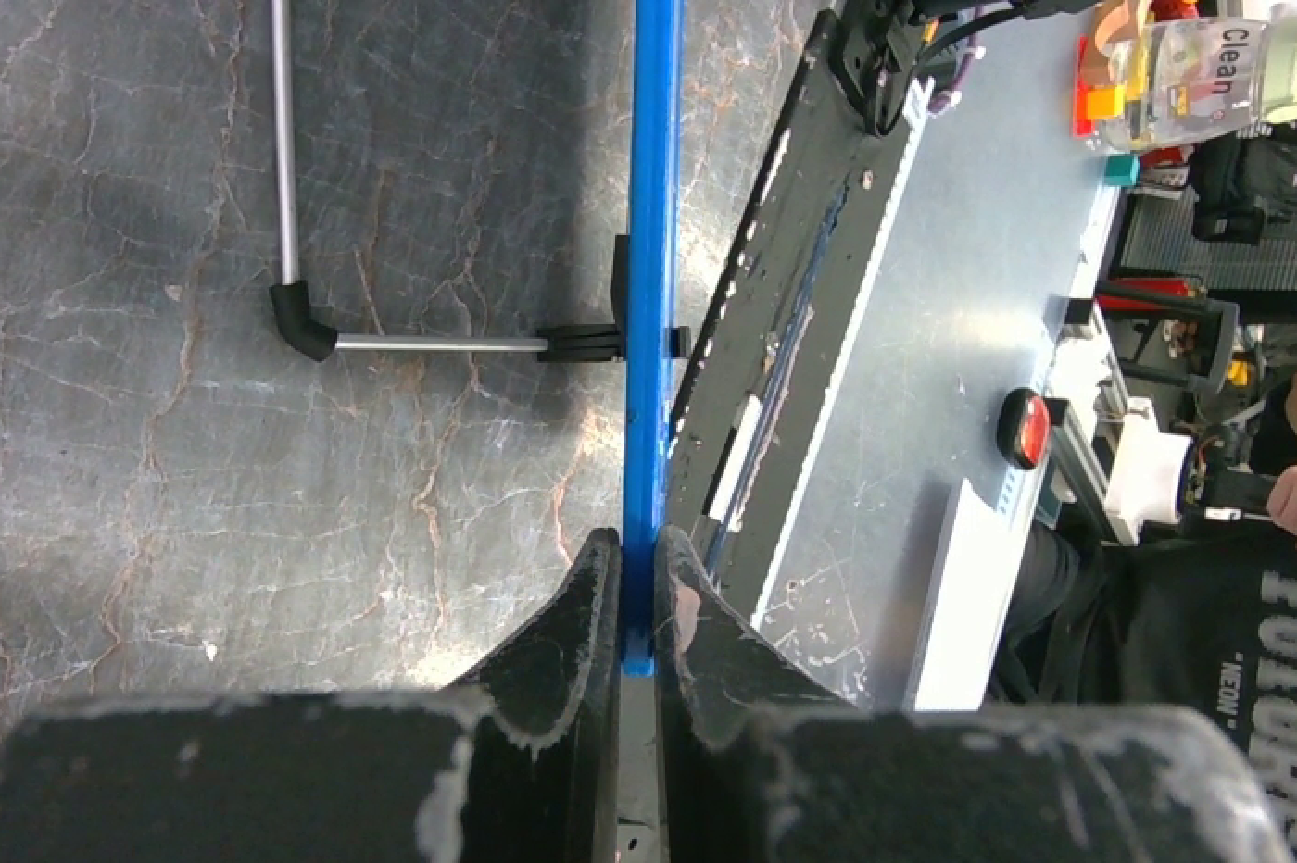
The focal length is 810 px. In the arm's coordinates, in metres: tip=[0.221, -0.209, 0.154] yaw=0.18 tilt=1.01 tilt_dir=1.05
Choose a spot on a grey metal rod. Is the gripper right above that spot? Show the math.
Grey metal rod: pixel (284, 119)
Going straight down, the gripper lands at: (303, 451)
Offset right in the image ~ 0.001 m
Offset up in the image ~ 0.098 m
Image right, in the arm's axes = (cos(yaw), sin(yaw)) = (cos(0.18), sin(0.18)) = (0.984, 0.179)
Image up, in the arm's axes = (-sin(yaw), cos(yaw)) = (-0.179, 0.984)
Move = offset right * image right + offset up * image up = 0.001 * (0.984, 0.179) + 0.098 * (-0.179, 0.984) = (-0.017, 0.097) m
Goal = tip + move = (0.221, -0.209) + (-0.017, 0.097) = (0.204, -0.112) m
Distance to move = sqrt((-0.017)**2 + 0.097**2) = 0.098 m
Lined up (within 0.02 m)? 0.098 >= 0.02, so no
